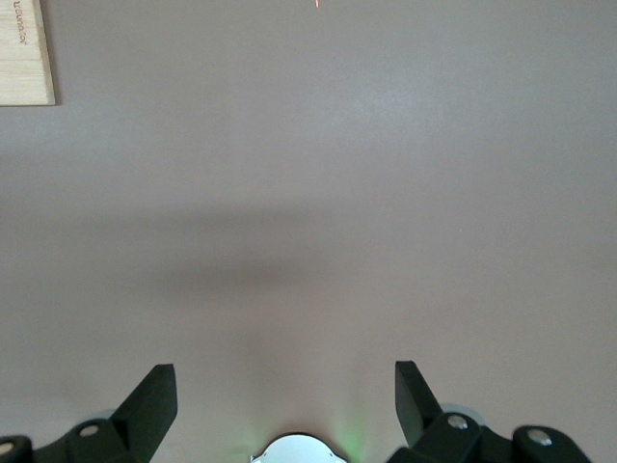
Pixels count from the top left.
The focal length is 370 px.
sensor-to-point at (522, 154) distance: 581 mm
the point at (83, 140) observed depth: 600 mm
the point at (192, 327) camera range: 667 mm
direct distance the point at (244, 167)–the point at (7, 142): 391 mm
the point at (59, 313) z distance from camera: 670 mm
